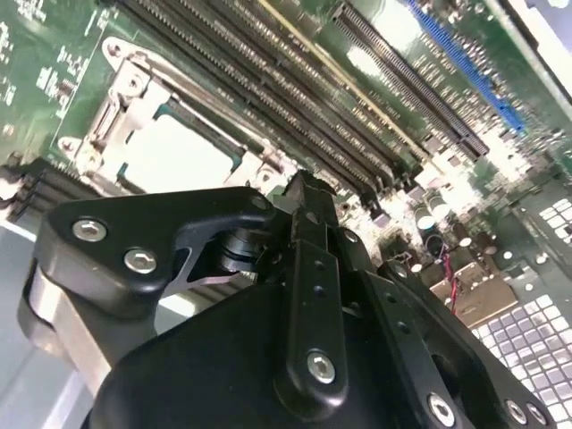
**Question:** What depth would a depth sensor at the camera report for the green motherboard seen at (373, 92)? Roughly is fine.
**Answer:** 6 inches

